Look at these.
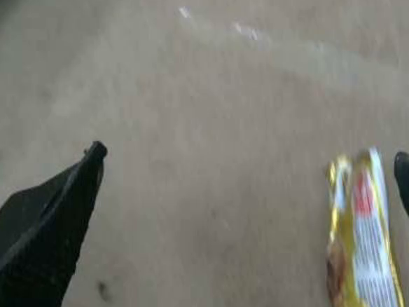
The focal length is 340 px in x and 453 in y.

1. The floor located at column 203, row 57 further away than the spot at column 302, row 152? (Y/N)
Y
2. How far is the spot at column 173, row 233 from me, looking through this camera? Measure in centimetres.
36.1
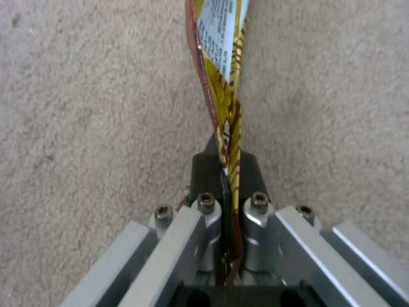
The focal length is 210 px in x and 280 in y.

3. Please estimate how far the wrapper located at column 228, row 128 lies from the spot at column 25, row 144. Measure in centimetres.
12.7
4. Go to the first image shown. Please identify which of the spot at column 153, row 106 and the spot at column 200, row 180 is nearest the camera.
spot at column 200, row 180
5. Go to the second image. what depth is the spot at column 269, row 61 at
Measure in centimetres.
13.5
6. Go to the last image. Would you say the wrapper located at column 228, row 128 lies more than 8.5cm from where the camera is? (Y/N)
Y
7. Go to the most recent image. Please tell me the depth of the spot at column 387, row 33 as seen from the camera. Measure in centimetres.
13.5
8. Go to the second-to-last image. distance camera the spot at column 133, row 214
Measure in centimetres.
38.5
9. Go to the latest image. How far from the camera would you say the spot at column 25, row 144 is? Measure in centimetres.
13.0
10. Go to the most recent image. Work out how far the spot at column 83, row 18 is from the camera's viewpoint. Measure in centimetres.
15.5
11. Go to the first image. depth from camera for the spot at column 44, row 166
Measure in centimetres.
45.4
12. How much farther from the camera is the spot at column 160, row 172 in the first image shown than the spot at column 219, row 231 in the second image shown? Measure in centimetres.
30.7
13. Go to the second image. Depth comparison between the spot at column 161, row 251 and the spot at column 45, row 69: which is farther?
spot at column 45, row 69
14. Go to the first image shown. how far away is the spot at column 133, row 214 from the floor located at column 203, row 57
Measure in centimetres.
18.3
